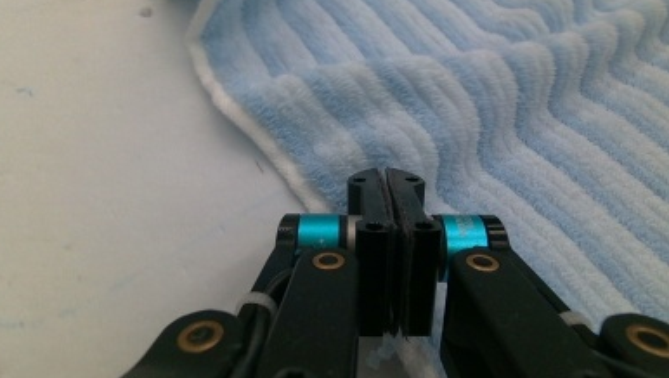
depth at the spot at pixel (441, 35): 16 centimetres.
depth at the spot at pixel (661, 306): 10 centimetres.
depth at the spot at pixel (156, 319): 10 centimetres.
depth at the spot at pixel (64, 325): 10 centimetres.
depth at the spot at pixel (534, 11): 17 centimetres.
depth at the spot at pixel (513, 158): 13 centimetres.
